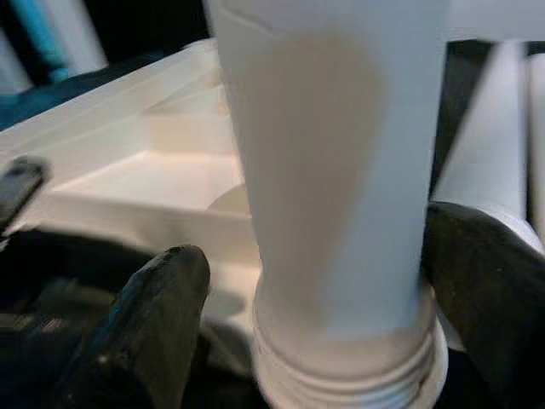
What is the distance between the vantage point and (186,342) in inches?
2.93

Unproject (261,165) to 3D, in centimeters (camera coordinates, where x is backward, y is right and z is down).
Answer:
(-6.5, -0.3, -0.6)

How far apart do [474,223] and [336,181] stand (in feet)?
0.121

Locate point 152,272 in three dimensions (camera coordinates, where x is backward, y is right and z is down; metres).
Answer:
(-0.075, -0.027, 0.016)

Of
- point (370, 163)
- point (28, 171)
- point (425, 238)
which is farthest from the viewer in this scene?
point (28, 171)

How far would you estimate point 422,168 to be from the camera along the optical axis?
6.5 cm

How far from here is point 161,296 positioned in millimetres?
68

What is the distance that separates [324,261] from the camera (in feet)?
0.232

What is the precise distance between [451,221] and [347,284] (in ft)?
0.095

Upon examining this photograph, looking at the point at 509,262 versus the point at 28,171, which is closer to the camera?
the point at 509,262

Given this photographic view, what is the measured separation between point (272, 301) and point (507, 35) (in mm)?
519

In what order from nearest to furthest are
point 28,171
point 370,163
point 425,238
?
point 370,163 < point 425,238 < point 28,171

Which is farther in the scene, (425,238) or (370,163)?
(425,238)

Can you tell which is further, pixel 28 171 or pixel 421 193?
pixel 28 171

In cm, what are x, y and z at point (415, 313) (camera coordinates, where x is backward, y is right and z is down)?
(-8.2, 3.4, 2.7)

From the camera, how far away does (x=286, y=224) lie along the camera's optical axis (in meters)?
0.069

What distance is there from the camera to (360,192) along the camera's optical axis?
0.063m

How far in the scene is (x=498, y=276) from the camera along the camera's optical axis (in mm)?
64

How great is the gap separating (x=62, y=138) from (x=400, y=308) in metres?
0.273

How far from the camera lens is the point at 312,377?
0.080 meters

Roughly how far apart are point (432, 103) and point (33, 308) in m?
0.126

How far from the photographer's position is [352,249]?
69 millimetres

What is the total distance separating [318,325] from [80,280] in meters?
0.081
